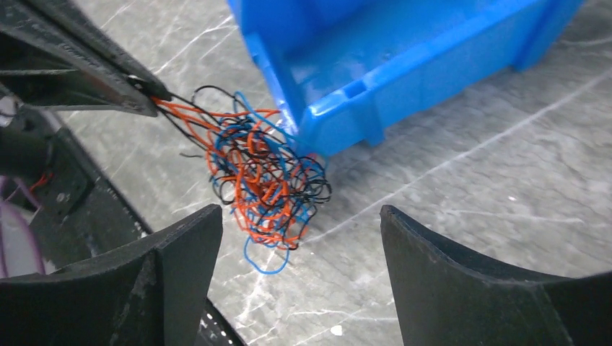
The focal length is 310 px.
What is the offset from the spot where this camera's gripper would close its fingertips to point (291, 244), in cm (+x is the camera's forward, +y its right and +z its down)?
(14.6, -1.4, 5.0)

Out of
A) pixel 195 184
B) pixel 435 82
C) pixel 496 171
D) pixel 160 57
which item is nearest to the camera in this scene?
pixel 435 82

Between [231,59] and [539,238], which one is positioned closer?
[539,238]

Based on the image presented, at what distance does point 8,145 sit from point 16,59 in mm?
305

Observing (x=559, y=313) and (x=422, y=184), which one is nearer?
(x=559, y=313)

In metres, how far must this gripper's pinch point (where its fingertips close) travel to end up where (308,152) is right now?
0.099

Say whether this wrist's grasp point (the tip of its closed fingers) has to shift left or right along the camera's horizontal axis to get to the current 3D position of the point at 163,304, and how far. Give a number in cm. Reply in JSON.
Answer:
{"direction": "left", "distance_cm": 3.8}

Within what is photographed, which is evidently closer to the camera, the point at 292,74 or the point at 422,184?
the point at 422,184

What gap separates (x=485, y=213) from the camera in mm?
252

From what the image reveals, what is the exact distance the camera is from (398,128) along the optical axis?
0.940 feet

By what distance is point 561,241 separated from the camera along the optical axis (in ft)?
0.763

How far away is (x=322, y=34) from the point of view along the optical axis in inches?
12.92

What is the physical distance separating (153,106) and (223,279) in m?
0.213

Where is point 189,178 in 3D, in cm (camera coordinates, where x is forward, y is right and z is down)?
(35.1, -13.7, 0.8)

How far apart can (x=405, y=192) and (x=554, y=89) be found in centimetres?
14.6

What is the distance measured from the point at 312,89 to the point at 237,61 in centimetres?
10.4

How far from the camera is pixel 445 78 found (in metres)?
0.231

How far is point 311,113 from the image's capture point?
0.629 feet

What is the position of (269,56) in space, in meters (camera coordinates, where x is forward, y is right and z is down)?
(0.284, -0.038, -0.105)

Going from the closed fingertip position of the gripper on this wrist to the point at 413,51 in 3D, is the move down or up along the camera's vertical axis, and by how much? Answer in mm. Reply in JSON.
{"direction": "up", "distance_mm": 88}

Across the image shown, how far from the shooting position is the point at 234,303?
0.306 m

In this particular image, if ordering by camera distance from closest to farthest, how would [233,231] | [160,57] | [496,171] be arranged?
[496,171] → [233,231] → [160,57]

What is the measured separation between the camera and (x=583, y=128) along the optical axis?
0.790 feet

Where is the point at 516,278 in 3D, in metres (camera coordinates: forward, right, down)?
(0.062, 0.041, 0.021)

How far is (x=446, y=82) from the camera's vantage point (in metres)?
0.240

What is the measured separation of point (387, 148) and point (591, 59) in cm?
17.4

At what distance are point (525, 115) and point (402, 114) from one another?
3.92 inches
